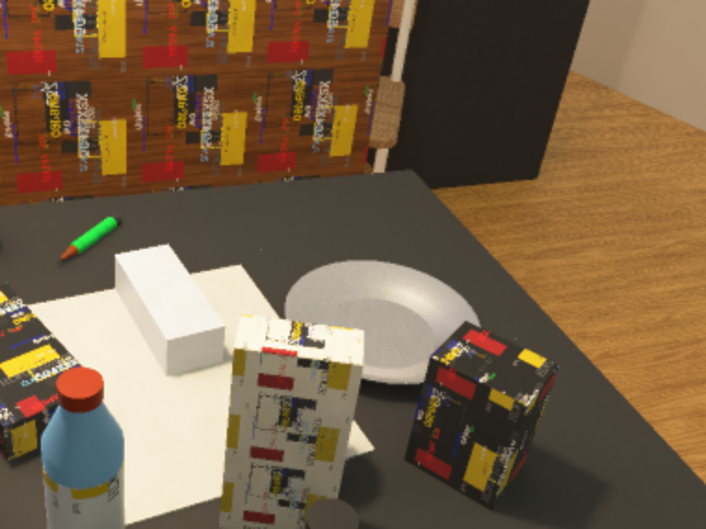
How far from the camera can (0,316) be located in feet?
2.591

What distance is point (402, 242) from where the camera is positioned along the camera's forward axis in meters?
1.081

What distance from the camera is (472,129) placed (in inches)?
112.85

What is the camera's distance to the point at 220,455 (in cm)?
74.6

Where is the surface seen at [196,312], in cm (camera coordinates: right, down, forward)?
(-15.2, 4.7, 83.1)

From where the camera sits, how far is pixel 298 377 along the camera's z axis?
0.593 meters

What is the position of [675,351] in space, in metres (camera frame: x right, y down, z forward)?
(0.843, 0.229, 2.388)

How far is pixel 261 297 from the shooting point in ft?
3.088

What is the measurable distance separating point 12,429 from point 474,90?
229.7 centimetres

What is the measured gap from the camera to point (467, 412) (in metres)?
0.716

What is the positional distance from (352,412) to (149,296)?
1.032 feet

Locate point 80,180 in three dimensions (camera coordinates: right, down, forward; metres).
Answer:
(-0.393, -0.121, 1.223)

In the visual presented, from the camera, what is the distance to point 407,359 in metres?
0.890

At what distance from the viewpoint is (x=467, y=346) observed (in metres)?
0.729
